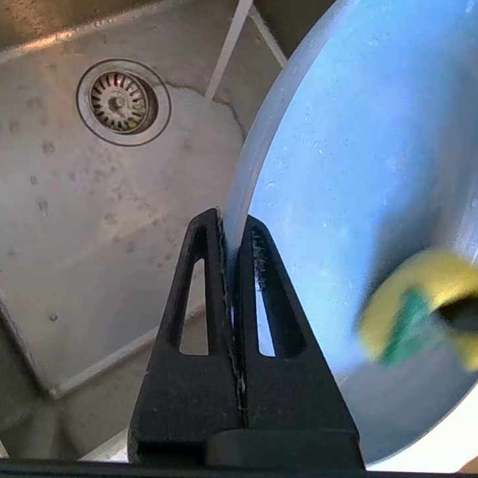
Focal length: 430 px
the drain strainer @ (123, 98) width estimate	12 centimeters
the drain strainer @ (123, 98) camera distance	55 centimeters
